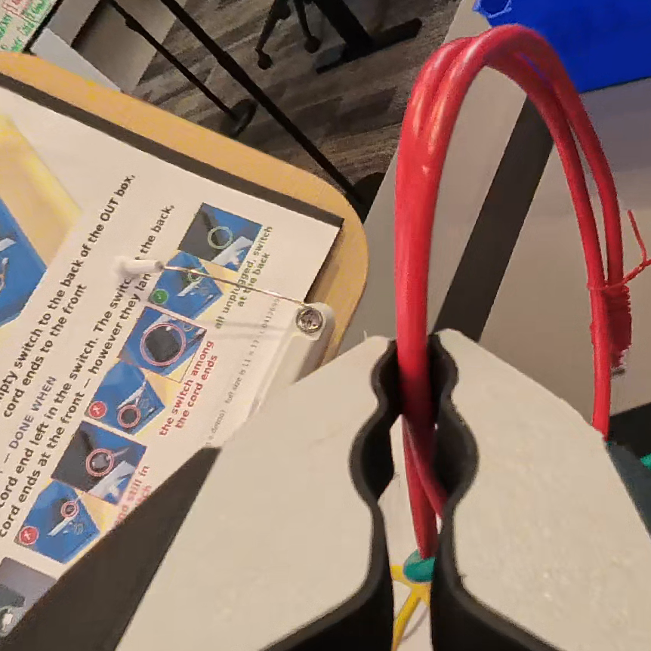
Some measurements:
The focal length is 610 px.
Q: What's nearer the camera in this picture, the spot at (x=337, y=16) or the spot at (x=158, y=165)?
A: The spot at (x=158, y=165) is closer to the camera.
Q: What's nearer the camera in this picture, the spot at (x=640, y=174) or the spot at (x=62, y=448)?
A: The spot at (x=62, y=448) is closer to the camera.
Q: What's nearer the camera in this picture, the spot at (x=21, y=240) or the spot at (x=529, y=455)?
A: The spot at (x=529, y=455) is closer to the camera.
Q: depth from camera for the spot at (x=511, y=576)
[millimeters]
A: I'd say 68 mm.
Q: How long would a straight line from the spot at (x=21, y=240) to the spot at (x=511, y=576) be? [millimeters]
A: About 292 mm, straight-line.
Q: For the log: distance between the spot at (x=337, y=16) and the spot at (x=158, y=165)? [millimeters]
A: Best guess: 2419 mm.
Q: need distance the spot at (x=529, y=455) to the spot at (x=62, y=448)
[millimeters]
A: It's about 237 mm.
